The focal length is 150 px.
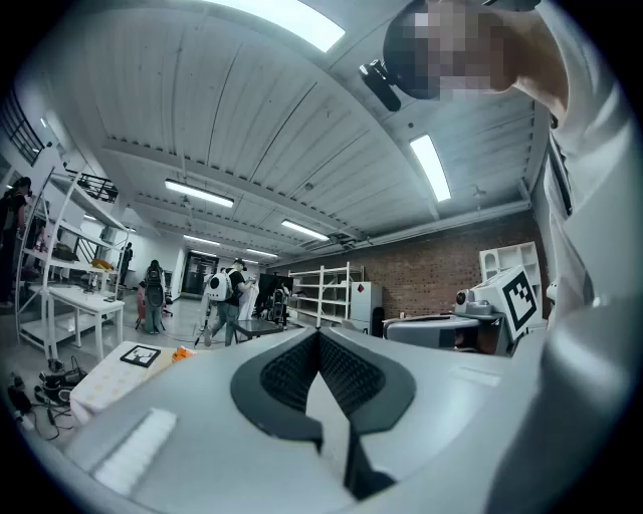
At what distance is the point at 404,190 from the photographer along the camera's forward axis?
85.79 inches

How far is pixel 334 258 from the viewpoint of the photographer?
483.7 centimetres

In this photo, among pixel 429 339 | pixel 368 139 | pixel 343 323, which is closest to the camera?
pixel 429 339

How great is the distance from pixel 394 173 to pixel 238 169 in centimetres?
232.8

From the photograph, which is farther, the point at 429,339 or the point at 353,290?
the point at 353,290

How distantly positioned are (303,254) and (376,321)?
3.561 metres

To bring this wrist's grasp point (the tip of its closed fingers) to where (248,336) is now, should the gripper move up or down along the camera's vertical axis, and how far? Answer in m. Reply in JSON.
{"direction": "down", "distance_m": 1.041}

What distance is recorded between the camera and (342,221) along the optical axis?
11.503 ft

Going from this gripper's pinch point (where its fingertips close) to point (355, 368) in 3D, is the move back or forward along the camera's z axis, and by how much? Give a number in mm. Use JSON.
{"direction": "back", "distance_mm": 45}

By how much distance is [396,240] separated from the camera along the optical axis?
3.331m

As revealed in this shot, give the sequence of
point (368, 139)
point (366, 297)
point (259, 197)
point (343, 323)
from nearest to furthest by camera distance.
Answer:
point (368, 139) → point (259, 197) → point (343, 323) → point (366, 297)

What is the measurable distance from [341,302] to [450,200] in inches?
125.80

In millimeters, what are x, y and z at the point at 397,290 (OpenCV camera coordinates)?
(1843, 854, 3151)

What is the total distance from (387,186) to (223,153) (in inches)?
98.04

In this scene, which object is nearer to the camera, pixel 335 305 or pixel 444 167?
pixel 444 167

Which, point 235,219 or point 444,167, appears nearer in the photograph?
point 444,167

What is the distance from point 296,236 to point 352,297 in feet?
8.112

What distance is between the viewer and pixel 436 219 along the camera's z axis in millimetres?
2484

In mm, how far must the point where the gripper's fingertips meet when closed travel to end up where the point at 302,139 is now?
2027

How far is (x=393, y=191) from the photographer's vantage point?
225.1cm

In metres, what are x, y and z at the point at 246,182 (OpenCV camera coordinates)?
(-1.155, -1.184, 2.264)

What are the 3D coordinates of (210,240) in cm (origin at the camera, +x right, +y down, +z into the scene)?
(-358.0, -43.1, 453.6)

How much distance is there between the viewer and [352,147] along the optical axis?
1599mm

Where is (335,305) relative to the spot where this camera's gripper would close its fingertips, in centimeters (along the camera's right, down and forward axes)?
(51.5, 141.1, 394.9)

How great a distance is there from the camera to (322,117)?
50.33 inches

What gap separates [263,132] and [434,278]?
3.782 meters

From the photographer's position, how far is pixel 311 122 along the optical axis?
134.6 centimetres
